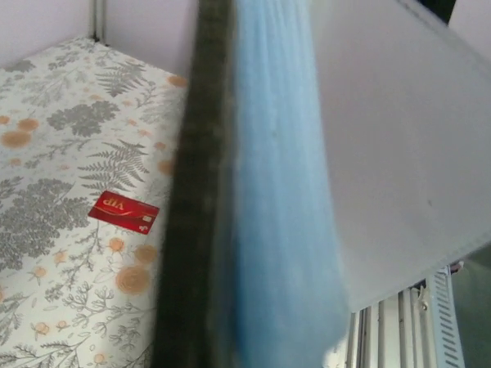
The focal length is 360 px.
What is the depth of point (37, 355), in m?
0.34
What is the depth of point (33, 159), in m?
0.52
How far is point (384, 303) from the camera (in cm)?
49.5
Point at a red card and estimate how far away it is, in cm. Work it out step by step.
Location: (119, 210)
Edge pixels: (96, 202), (153, 222)
Size in pixels = √((153 − 96)² + (222 − 202)²) = 60 px
Actual size ≈ 8.4 cm
Depth = focal length × actual size / size in pixels = 360 × 8.4 / 60 = 50.4 cm
